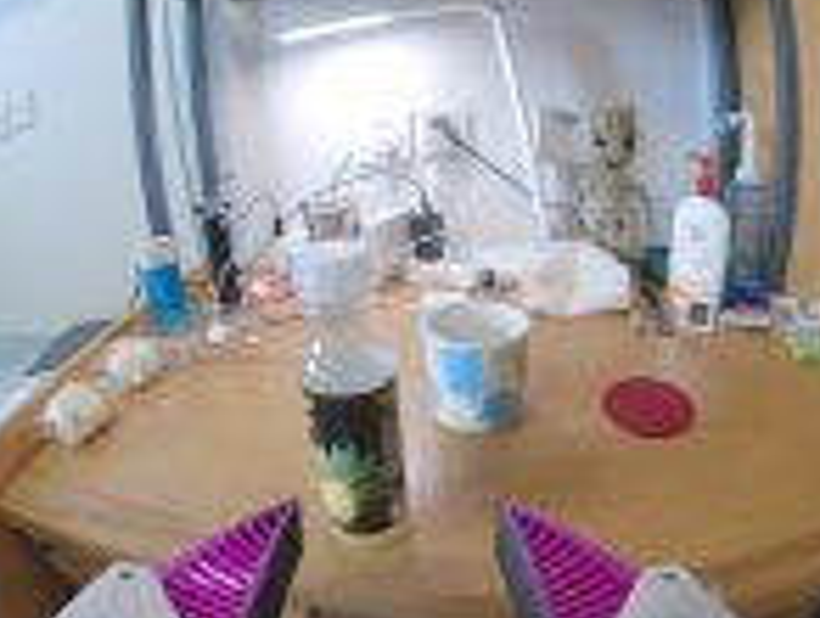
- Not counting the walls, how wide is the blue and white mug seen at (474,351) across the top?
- 7.3 cm.
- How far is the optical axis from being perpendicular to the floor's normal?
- 23°.
